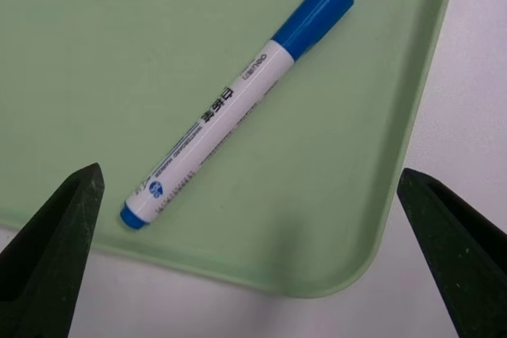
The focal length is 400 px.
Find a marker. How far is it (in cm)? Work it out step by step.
Position in the image: (236, 99)
Endpoints: (223, 92), (247, 114)
Size in pixels = √((247 − 223)² + (114 − 92)²) = 33 px
Real size ≈ 1.5 cm
Depth = focal length × real size / size in pixels = 400 × 1.5 / 33 = 18.2 cm
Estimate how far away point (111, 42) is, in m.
0.192
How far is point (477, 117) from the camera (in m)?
0.187
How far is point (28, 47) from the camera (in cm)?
19.5
